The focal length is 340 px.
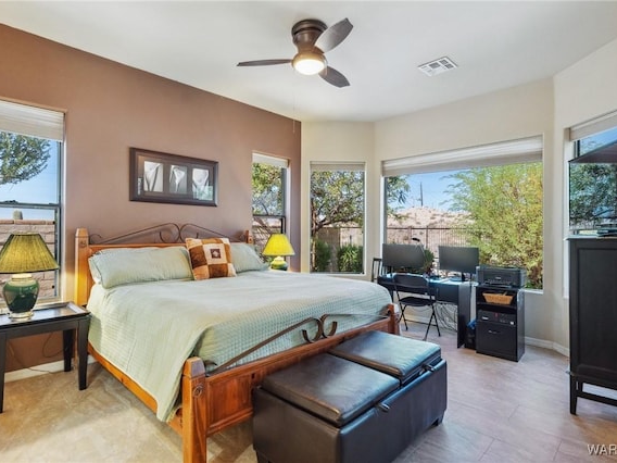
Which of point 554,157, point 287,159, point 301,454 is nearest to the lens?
point 301,454

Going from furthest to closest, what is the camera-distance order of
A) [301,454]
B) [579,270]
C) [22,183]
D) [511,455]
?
[22,183] → [579,270] → [511,455] → [301,454]

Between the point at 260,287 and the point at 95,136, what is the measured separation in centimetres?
212

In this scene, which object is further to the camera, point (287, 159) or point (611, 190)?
point (287, 159)

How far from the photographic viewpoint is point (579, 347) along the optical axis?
7.64 ft

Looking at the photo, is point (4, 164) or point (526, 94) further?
point (526, 94)

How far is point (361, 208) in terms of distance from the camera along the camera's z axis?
508 centimetres

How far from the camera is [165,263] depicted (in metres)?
2.99

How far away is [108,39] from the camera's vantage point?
283 cm

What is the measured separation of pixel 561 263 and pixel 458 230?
116cm

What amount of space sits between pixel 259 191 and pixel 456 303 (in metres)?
2.80

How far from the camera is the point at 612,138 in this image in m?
3.07

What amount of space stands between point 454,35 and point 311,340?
8.67 feet

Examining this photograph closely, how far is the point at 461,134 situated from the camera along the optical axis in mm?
4249

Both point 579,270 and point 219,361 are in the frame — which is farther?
point 579,270

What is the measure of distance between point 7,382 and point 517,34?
4.89 m

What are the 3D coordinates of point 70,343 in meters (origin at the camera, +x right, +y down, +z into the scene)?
(-2.02, 0.95, 2.84)

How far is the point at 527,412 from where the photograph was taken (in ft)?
7.57

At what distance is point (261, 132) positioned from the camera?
451 cm

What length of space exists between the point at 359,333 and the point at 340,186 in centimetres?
297

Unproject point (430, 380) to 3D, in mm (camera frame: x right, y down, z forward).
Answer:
(704, 864, 1986)

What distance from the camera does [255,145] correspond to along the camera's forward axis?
14.6 ft

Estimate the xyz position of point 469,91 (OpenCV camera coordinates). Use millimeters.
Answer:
(1852, -1607, 3969)
